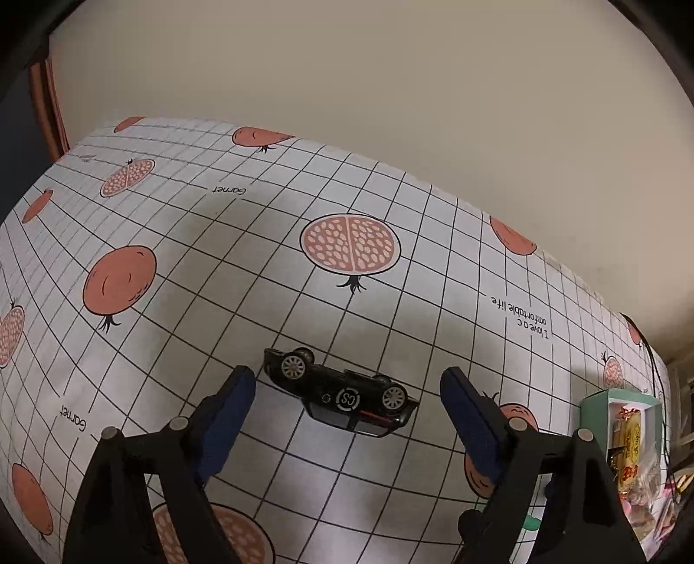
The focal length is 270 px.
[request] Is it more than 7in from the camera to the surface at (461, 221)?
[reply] yes
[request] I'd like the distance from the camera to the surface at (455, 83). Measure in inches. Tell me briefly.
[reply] The surface at (455, 83) appears at a camera distance of 7.2in.
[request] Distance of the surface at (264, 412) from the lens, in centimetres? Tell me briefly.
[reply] In camera coordinates, the surface at (264, 412) has a depth of 12.2cm.
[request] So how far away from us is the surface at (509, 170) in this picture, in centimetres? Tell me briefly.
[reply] The camera is separated from the surface at (509, 170) by 21.4cm.
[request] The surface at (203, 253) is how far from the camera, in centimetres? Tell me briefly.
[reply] The surface at (203, 253) lies at roughly 16.1cm from the camera.
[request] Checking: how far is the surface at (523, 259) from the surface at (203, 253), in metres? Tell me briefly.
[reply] The distance of the surface at (523, 259) from the surface at (203, 253) is about 0.278m.
